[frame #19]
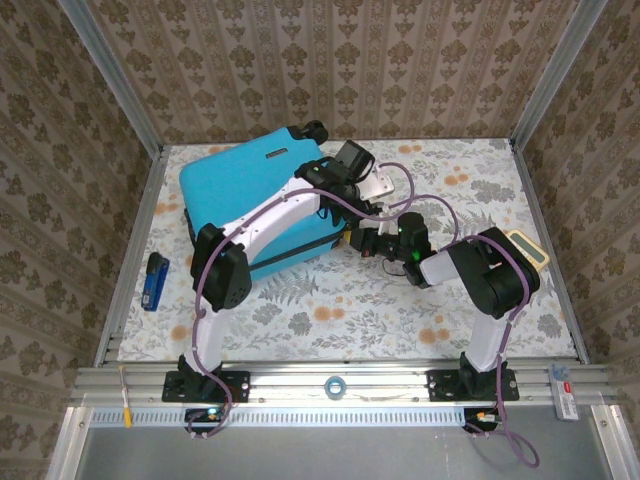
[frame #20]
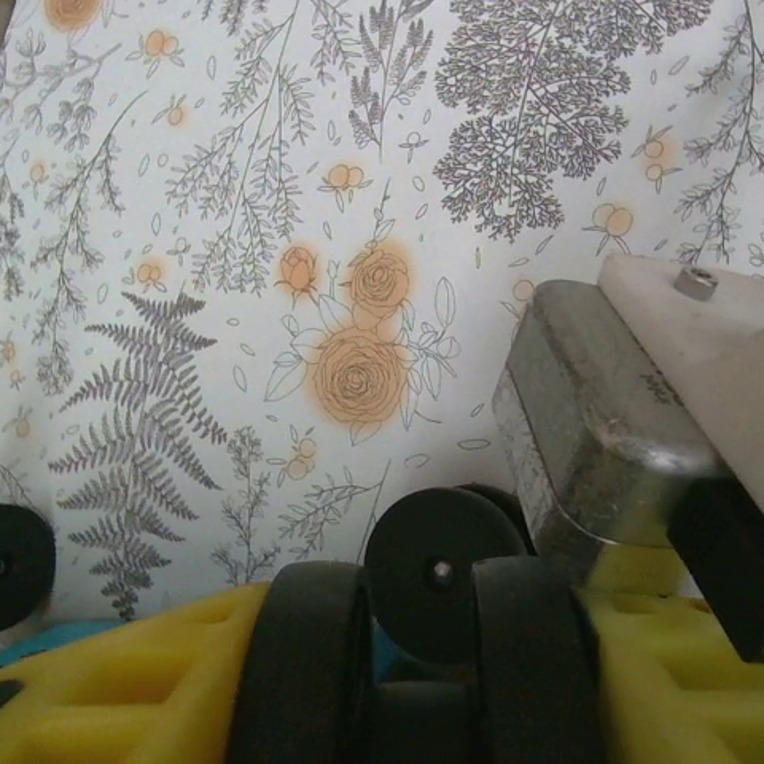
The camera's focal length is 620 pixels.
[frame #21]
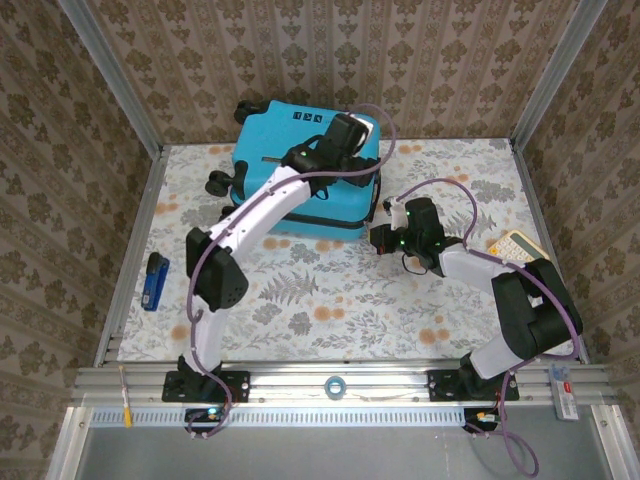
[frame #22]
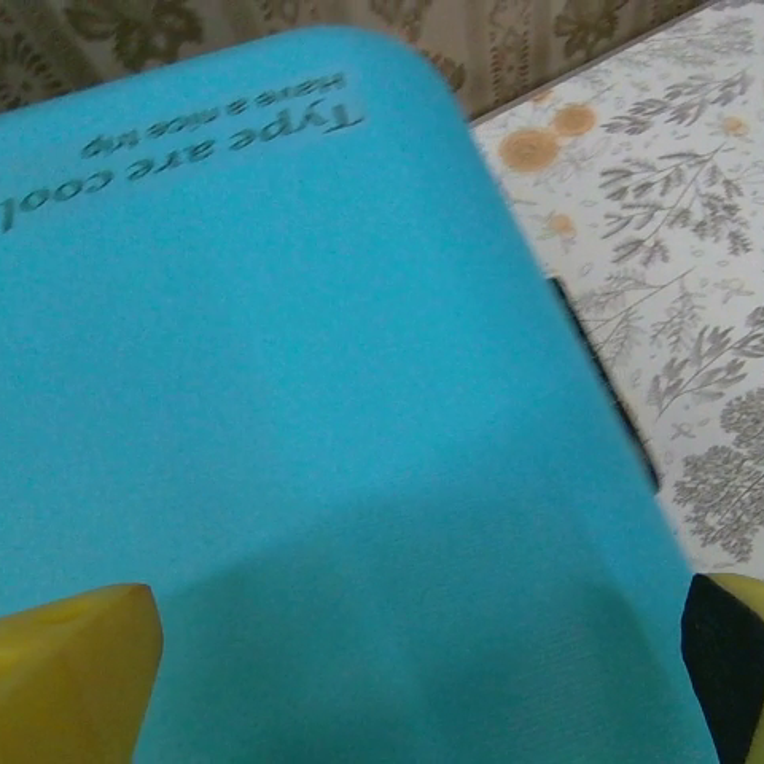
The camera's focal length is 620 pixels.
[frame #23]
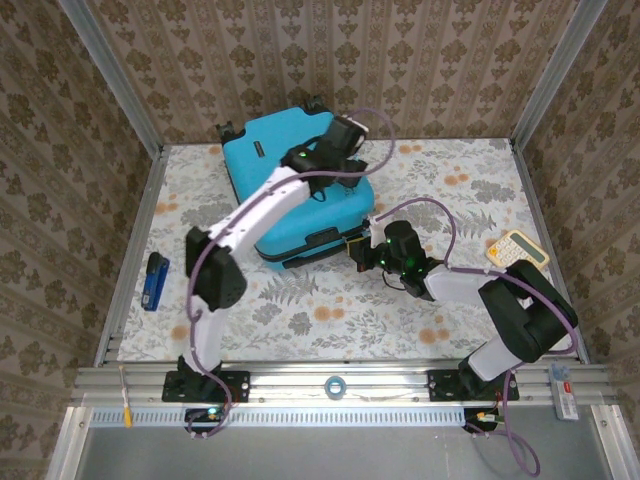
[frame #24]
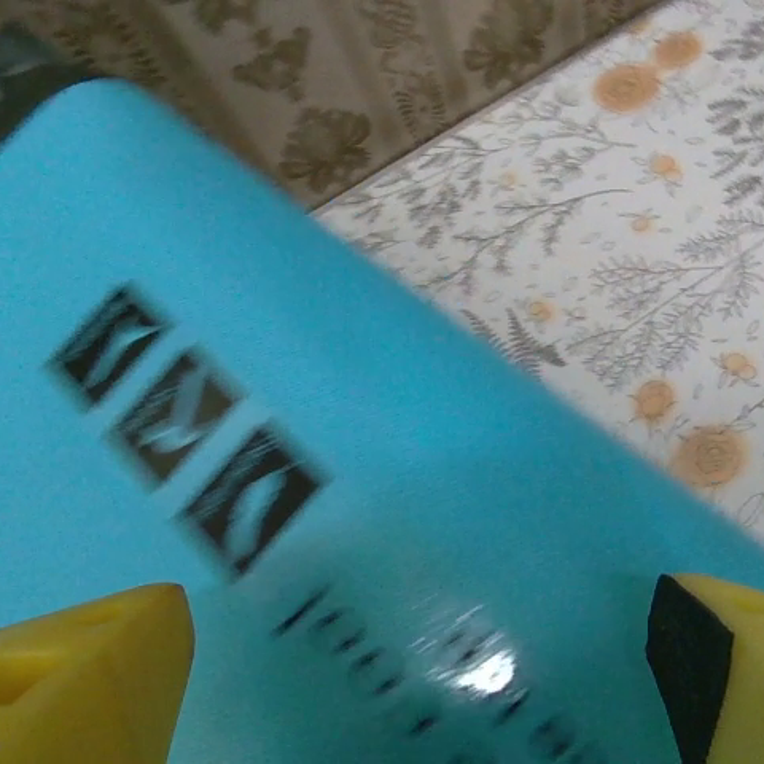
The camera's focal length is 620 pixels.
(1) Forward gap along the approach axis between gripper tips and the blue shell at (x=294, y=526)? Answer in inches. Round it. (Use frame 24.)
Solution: 1 in
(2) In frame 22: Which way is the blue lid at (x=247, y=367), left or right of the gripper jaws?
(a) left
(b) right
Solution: a
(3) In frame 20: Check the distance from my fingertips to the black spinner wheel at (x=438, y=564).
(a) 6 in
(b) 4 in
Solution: b
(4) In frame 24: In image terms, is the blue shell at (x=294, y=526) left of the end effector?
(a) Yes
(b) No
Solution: a
